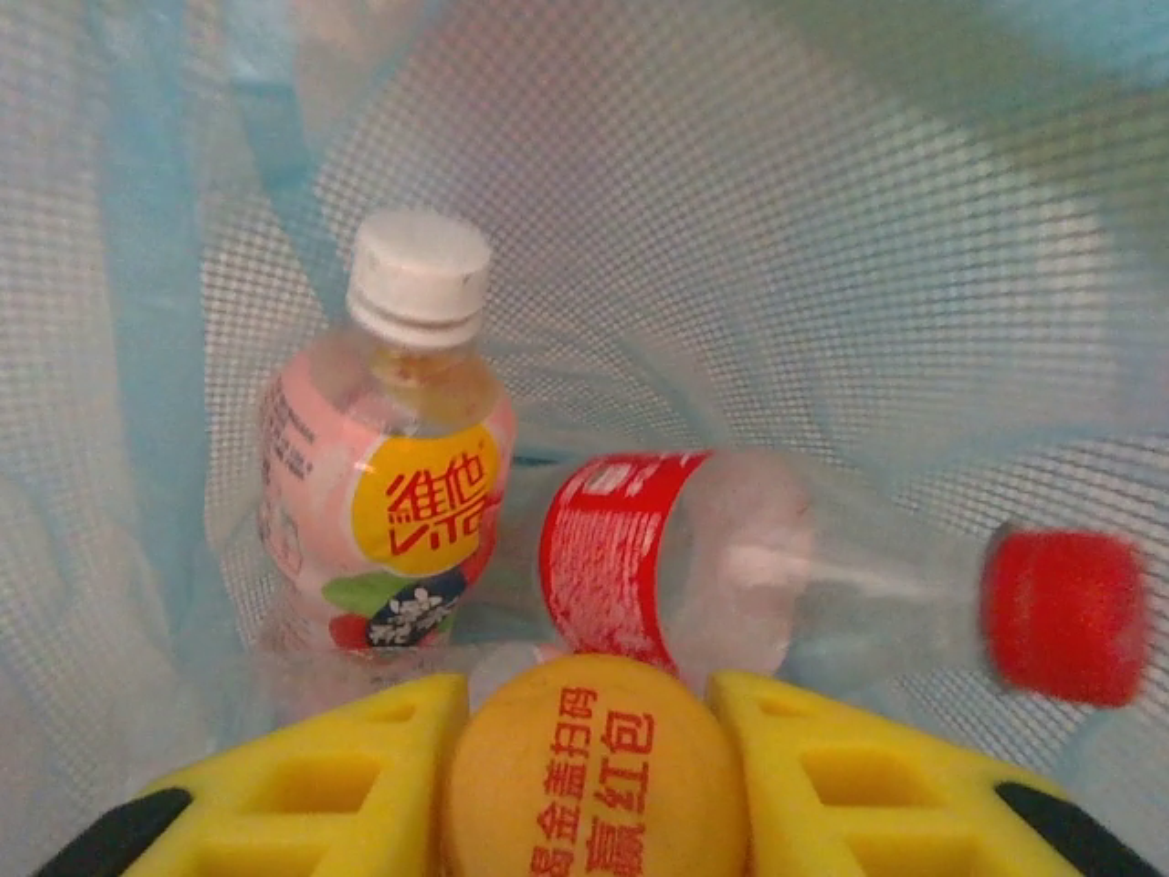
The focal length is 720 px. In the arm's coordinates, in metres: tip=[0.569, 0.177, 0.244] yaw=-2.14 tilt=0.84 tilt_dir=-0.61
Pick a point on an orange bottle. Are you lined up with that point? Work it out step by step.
Orange bottle: at (594, 777)
Spot straight below the gripper: (587, 711)
Gap right in the image ≈ -0.001 m
Gap up in the image ≈ -0.006 m
Image right, in the arm's axes = (cos(yaw), sin(yaw)) = (cos(-2.14), sin(-2.14)) = (-0.539, -0.842)
Image up, in the arm's axes = (-sin(yaw), cos(yaw)) = (0.842, -0.539)
Move = gap right × image right + gap up × image up = -0.001 × (-0.539, -0.842) + (-0.006) × (0.842, -0.539) = (-0.005, 0.004) m
New position = tip + move = (0.569, 0.177) + (-0.005, 0.004) = (0.564, 0.181) m
Distance to move = √((-0.005)² + 0.004²) = 0.006 m
Lined up (within 0.02 m)? 0.006 < 0.02, so yes
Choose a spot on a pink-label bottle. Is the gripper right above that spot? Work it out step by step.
Pink-label bottle: at (388, 496)
Spot straight below the gripper: (587, 711)
Gap right in the image ≈ -0.041 m
Gap up in the image ≈ 0.047 m
Image right, in the arm's axes = (cos(yaw), sin(yaw)) = (cos(-2.14), sin(-2.14)) = (-0.539, -0.842)
Image up, in the arm's axes = (-sin(yaw), cos(yaw)) = (0.842, -0.539)
Move = gap right × image right + gap up × image up = -0.041 × (-0.539, -0.842) + 0.047 × (0.842, -0.539) = (0.062, 0.009) m
New position = tip + move = (0.569, 0.177) + (0.062, 0.009) = (0.631, 0.186) m
Distance to move = √(0.062² + 0.009²) = 0.063 m
Lined up (within 0.02 m)? 0.063 ≥ 0.02, so no
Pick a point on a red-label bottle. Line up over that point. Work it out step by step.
Red-label bottle: at (731, 576)
Spot straight below the gripper: (587, 711)
Gap right in the image ≈ 0.034 m
Gap up in the image ≈ 0.027 m
Image right, in the arm's axes = (cos(yaw), sin(yaw)) = (cos(-2.14), sin(-2.14)) = (-0.539, -0.842)
Image up, in the arm's axes = (-sin(yaw), cos(yaw)) = (0.842, -0.539)
Move = gap right × image right + gap up × image up = 0.034 × (-0.539, -0.842) + 0.027 × (0.842, -0.539) = (0.004, -0.043) m
New position = tip + move = (0.569, 0.177) + (0.004, -0.043) = (0.573, 0.134) m
Distance to move = √(0.004² + (-0.043)²) = 0.043 m
Lined up to begin with (within 0.02 m)? 0.043 ≥ 0.02, so no
